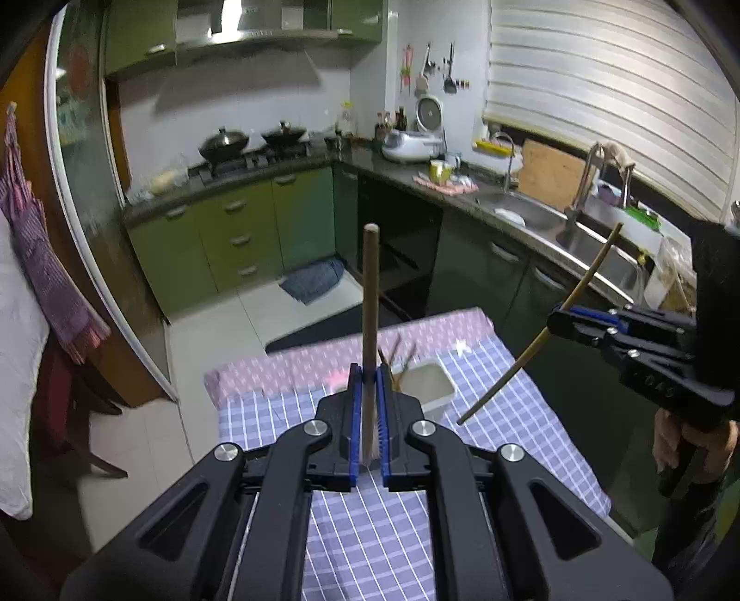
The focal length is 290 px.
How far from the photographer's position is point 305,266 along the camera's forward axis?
2.021 m

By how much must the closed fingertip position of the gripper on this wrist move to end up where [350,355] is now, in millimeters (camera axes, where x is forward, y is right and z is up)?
(431, -33, -70)

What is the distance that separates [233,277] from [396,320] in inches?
41.86

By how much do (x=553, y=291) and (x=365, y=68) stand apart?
78.90 inches

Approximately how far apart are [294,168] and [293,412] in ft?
4.747

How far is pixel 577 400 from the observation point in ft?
2.556

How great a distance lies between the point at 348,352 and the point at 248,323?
126.8cm

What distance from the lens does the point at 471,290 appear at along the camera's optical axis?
1112mm

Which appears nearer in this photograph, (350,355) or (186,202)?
(350,355)

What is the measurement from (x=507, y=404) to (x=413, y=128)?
177.3cm

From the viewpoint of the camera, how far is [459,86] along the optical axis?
4.035ft

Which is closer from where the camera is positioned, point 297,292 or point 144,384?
point 144,384

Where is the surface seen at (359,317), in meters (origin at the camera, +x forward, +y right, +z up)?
(1.713, -0.044, -0.086)

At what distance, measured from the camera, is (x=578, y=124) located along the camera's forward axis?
855 millimetres

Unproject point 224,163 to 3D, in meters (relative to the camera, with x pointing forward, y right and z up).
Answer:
(1.432, -0.869, 0.852)

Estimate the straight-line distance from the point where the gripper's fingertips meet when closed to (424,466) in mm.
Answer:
64

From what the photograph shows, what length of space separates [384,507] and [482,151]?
163.1 cm

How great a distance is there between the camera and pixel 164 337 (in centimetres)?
141.4

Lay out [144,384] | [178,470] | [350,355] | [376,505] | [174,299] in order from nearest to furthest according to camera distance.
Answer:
1. [376,505]
2. [350,355]
3. [178,470]
4. [144,384]
5. [174,299]

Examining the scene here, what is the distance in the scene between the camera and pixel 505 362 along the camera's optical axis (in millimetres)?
547

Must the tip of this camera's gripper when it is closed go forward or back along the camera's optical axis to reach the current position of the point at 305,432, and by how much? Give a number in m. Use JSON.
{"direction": "back", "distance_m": 0.052}

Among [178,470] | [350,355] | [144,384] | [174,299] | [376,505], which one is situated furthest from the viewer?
[174,299]

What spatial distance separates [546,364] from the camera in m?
0.877

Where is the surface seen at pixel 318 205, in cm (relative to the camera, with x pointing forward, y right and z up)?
(174.0, -30.9, 63.0)

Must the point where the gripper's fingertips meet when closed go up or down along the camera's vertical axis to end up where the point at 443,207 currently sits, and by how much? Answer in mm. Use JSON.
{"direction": "up", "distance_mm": 409}

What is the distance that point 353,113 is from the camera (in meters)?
1.910
